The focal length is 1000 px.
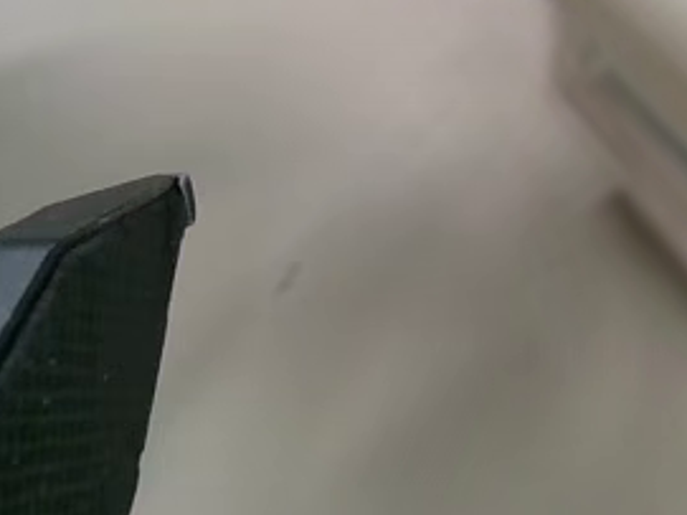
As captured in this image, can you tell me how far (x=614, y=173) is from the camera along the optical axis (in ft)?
1.042

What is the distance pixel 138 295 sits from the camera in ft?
0.303

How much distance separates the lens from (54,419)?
0.075 metres

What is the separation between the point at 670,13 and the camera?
0.330 ft

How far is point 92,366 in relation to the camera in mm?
81

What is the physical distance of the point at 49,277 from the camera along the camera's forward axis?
0.077 m

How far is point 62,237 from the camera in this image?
0.082 metres

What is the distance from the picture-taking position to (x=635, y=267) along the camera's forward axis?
0.286m

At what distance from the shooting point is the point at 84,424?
0.079 metres
